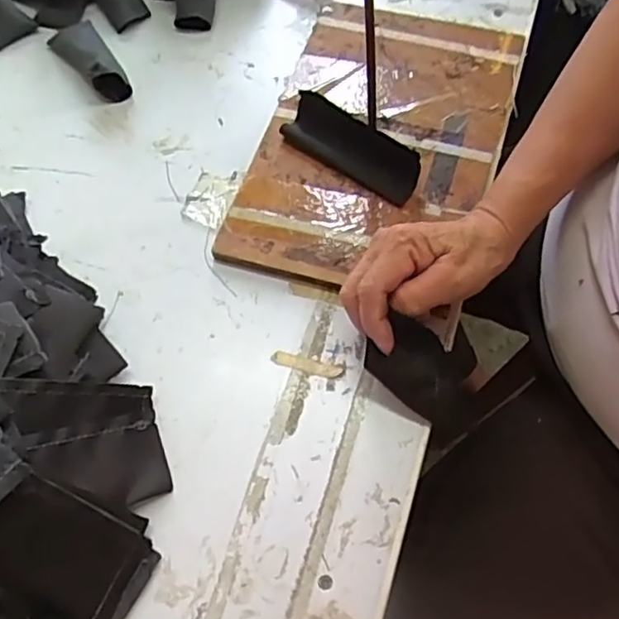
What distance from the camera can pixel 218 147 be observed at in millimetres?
528

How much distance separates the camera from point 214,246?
0.471m

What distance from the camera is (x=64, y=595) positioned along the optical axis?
35.5cm

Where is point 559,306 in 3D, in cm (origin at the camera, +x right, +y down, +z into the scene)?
(17.5, -0.2, 44.2)

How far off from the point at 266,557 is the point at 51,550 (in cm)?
12.3

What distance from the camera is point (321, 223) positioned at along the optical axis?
471 mm

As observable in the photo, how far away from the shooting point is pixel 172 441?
0.416 m

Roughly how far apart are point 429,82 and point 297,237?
0.598 ft

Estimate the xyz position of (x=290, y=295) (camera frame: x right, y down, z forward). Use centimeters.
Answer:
(-1.4, -1.0, 46.1)

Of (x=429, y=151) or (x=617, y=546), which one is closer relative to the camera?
(x=617, y=546)

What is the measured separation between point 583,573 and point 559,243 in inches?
8.75

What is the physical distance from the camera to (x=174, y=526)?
391 mm

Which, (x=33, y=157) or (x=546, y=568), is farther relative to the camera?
(x=33, y=157)

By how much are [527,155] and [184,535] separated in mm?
327

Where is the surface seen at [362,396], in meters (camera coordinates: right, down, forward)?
(0.035, 0.058, 0.418)

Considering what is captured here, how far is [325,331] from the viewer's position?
0.444m

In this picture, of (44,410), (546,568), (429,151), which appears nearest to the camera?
(44,410)

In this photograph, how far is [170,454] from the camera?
16.23 inches

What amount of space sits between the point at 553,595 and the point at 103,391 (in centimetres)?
32.1

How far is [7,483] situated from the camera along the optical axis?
0.318m

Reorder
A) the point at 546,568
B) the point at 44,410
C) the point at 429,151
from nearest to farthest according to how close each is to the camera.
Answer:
the point at 44,410 < the point at 546,568 < the point at 429,151

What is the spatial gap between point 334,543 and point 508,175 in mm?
259

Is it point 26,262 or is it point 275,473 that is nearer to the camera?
point 275,473
